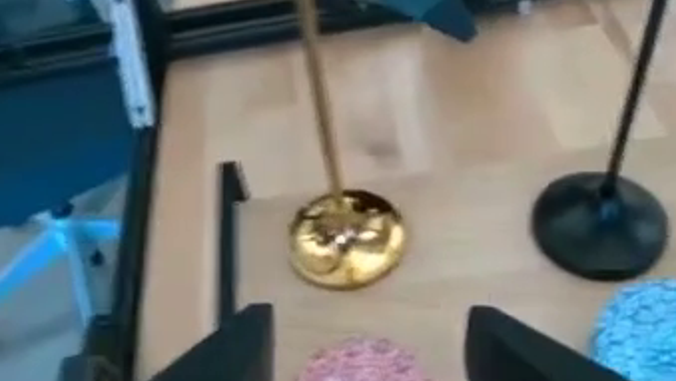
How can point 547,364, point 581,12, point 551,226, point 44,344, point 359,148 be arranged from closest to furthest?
point 547,364 < point 551,226 < point 359,148 < point 581,12 < point 44,344

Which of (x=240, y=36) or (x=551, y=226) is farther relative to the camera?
(x=240, y=36)

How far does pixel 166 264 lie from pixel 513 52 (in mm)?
412

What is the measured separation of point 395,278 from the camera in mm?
345

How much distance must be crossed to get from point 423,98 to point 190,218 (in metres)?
0.259

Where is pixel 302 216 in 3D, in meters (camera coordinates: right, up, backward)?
(-0.021, -0.015, -0.372)

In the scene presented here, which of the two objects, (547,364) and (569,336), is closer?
(547,364)

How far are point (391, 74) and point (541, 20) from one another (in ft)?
0.582

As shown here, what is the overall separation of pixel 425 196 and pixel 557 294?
0.093 m

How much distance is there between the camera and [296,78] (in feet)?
2.311

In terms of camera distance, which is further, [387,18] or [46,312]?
[46,312]

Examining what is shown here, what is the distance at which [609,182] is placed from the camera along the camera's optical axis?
1.059ft

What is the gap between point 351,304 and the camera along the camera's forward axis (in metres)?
0.337

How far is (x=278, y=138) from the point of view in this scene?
2.119 feet

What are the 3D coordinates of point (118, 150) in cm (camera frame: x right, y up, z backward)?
(-38.5, 6.9, -112.3)

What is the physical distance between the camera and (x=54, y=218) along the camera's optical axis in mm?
1441

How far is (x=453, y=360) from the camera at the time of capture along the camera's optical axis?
12.18 inches

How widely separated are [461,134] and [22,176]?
0.809 meters

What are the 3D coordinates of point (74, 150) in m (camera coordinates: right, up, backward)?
(-0.456, 0.068, -1.105)

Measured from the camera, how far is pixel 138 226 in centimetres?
58.5

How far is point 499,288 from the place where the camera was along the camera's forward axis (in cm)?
33.4

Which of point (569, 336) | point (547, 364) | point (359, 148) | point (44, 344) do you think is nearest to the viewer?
point (547, 364)

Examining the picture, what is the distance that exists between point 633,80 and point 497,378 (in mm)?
224
